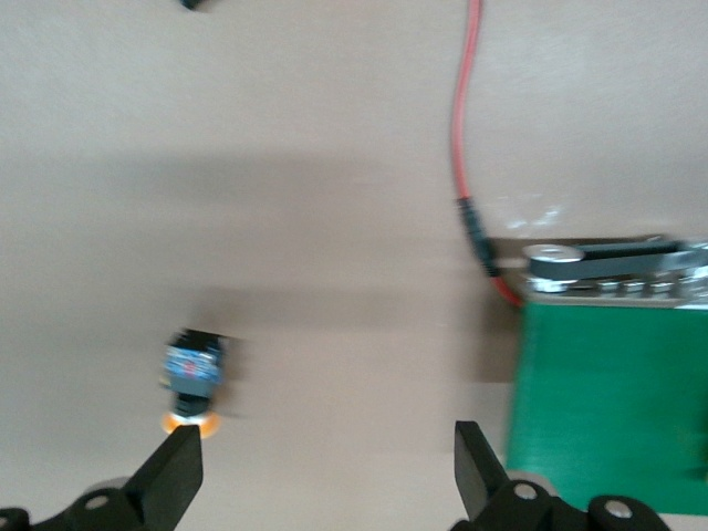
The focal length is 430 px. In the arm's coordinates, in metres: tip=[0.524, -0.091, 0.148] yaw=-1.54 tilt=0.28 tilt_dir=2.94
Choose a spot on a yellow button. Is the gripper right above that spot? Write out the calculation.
Yellow button: pixel (212, 425)
Spot straight below the gripper: (356, 278)
Error right in the image ≈ -0.120 m
Error up in the image ≈ -0.121 m
Image right, in the arm's axes = (cos(yaw), sin(yaw)) = (cos(-1.54), sin(-1.54)) = (0.031, -1.000)
Image up, in the arm's axes = (-sin(yaw), cos(yaw)) = (1.000, 0.031)
Move = error right × image right + error up × image up = -0.120 × (0.031, -1.000) + (-0.121) × (1.000, 0.031) = (-0.125, 0.116) m
New position = tip + move = (0.524, -0.091) + (-0.125, 0.116) = (0.399, 0.025) m
Length of the move = √((-0.125)² + 0.116²) = 0.171 m
Lined up (within 0.02 m)? 0.171 ≥ 0.02, so no
